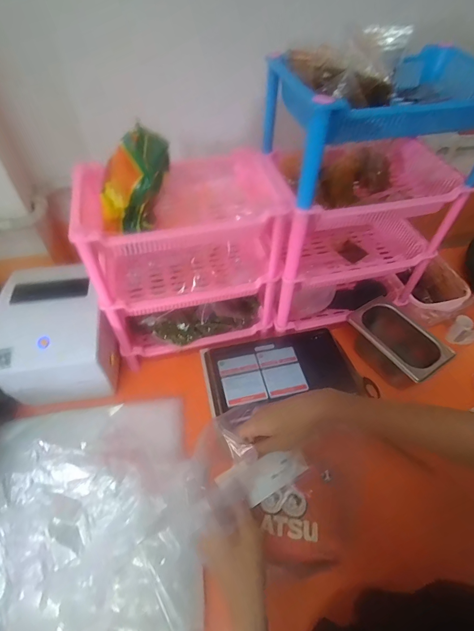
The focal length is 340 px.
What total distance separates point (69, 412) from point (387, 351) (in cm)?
58.3

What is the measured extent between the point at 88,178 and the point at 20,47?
249 mm

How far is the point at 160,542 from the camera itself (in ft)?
1.50

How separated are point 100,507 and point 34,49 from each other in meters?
0.72

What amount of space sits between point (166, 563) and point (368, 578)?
287 millimetres

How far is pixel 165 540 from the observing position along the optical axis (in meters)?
0.46

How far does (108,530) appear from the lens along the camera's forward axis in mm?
434

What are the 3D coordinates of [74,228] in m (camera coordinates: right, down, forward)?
(-0.214, -0.114, 0.453)

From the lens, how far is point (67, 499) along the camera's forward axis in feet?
1.52

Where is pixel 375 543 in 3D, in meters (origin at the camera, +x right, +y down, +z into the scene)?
(0.202, 0.334, 0.504)

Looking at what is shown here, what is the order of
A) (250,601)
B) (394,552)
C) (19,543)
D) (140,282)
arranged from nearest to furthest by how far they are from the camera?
1. (250,601)
2. (19,543)
3. (394,552)
4. (140,282)

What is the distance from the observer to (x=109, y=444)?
0.53m

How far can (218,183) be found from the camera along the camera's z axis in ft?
1.94

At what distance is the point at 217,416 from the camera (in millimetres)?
593

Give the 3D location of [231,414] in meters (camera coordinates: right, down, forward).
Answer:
(-0.009, 0.170, 0.591)

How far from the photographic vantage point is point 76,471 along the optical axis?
0.48m

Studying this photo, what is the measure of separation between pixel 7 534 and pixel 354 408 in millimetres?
461

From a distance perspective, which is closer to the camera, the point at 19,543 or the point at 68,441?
the point at 19,543

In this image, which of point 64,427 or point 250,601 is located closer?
point 250,601

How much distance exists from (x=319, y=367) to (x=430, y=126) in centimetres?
43.8

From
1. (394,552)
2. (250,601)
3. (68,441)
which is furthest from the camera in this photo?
(68,441)

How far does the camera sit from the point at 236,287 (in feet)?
1.99

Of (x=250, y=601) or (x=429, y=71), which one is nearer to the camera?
(x=250, y=601)
